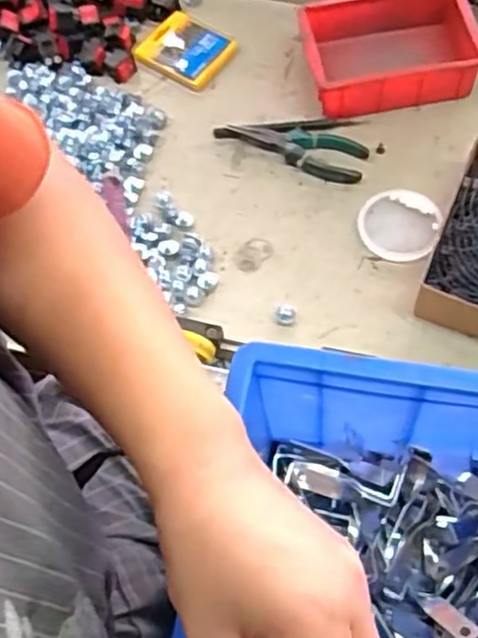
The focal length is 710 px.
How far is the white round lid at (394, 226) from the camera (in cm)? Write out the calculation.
Edge pixels: (356, 225), (442, 225)
Actual size ~ 9.3 cm
Size in the image = 442 - 356 = 86 px
Distance from the camera = focal length * actual size / size in the image = 710 * 9.3 / 86 = 76.8 cm
